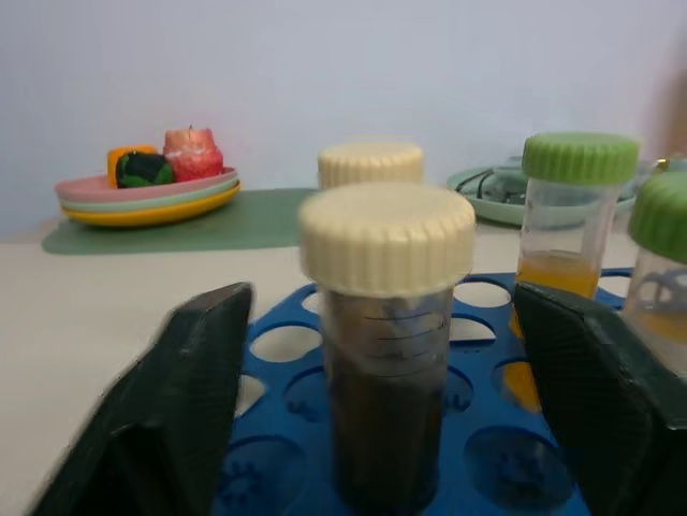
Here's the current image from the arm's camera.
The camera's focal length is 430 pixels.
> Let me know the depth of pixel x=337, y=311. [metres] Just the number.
0.077
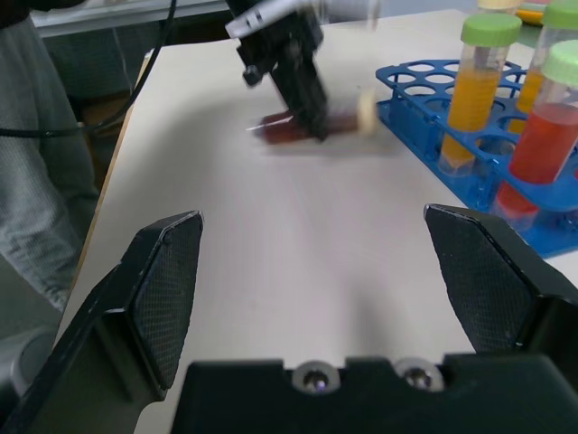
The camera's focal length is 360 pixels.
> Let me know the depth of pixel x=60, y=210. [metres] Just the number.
0.715
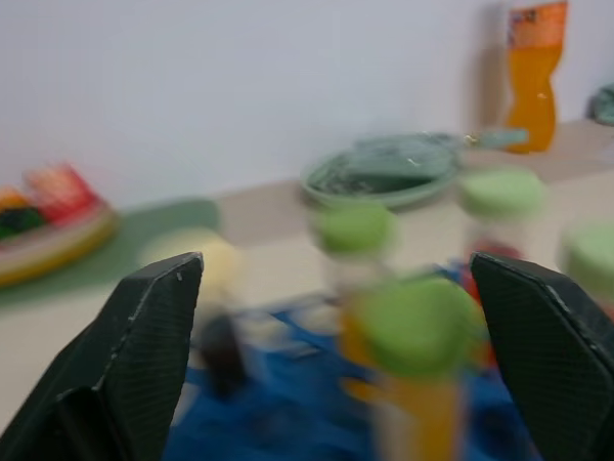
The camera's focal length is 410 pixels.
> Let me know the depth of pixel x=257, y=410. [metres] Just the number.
0.189
